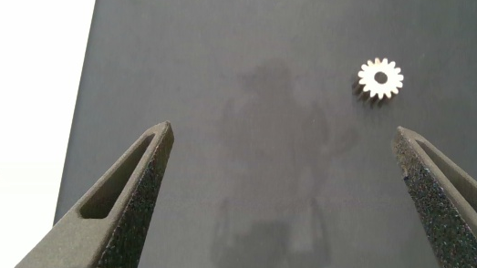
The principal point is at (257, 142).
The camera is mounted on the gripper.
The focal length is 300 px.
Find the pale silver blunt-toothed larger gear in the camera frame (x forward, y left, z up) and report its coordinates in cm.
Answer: (34.4, -14.3, 7.8)
